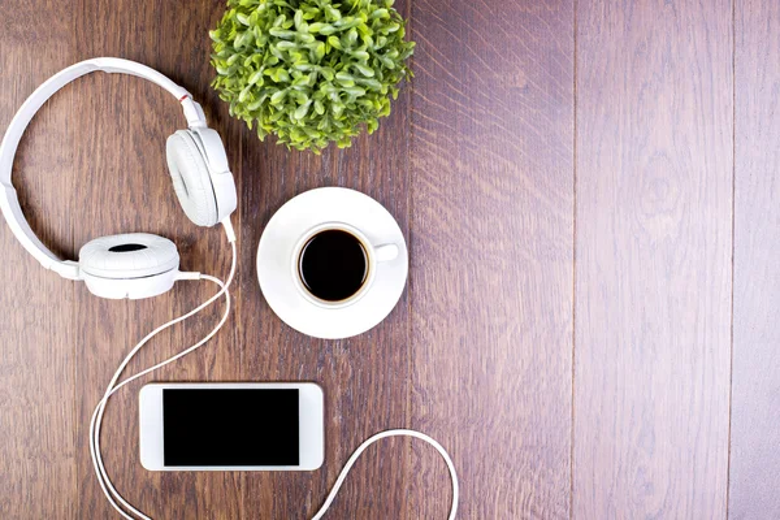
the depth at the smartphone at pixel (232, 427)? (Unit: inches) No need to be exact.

23

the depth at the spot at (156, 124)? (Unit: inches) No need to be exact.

23

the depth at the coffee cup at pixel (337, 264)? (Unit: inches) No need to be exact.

22

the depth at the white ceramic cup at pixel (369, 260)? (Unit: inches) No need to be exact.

22

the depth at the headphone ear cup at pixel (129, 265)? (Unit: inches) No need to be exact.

21

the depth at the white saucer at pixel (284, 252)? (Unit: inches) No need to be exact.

23

